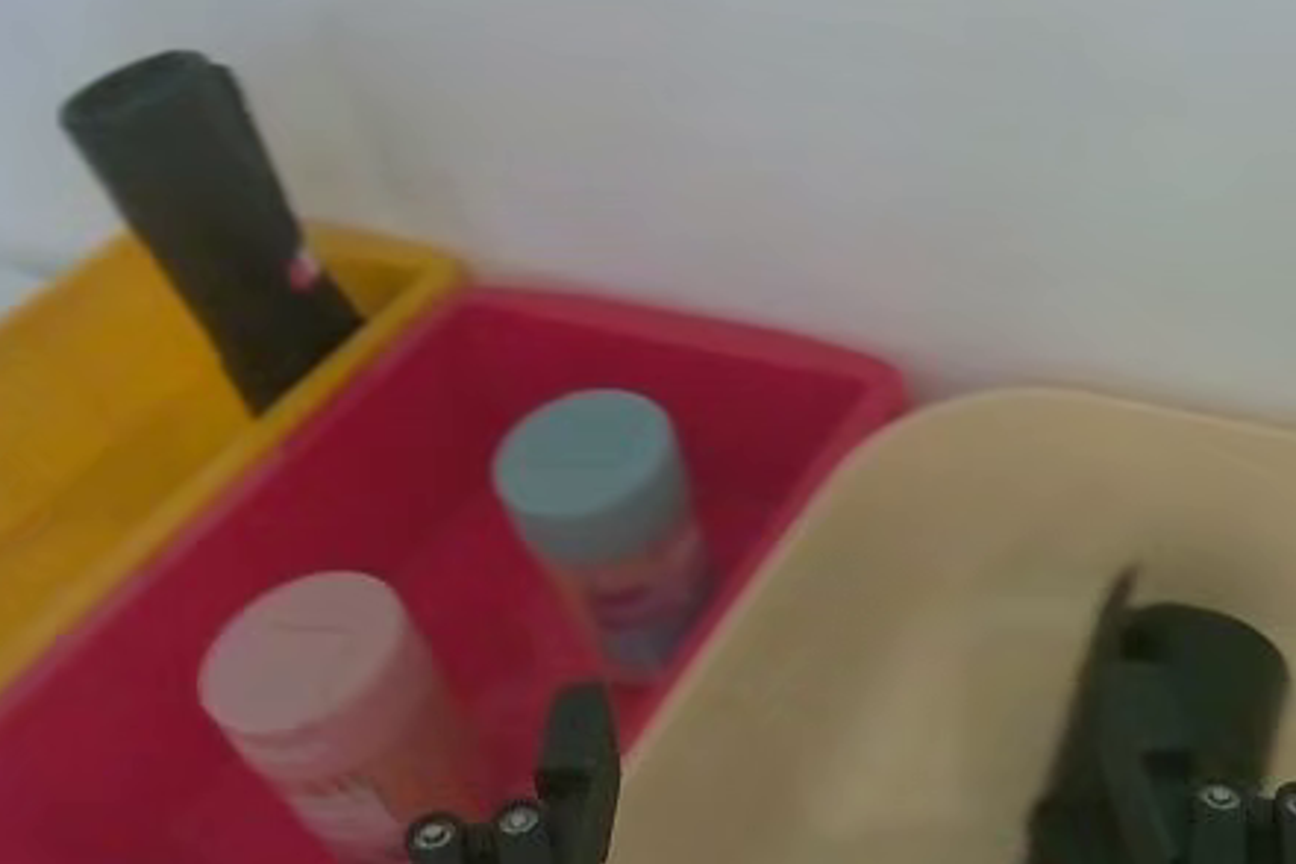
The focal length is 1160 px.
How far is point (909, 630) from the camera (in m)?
0.339
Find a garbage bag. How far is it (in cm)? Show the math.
Position in the image: (207, 201)
Endpoints: (157, 261), (279, 179)
Apparent size = √((279 - 157)² + (261 - 179)²) = 147 px
True size ≈ 4.5 cm
Distance from the camera = focal length × true size / apparent size = 1160 × 4.5 / 147 = 35.5 cm
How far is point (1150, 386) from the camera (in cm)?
31.5
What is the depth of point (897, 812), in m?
0.312
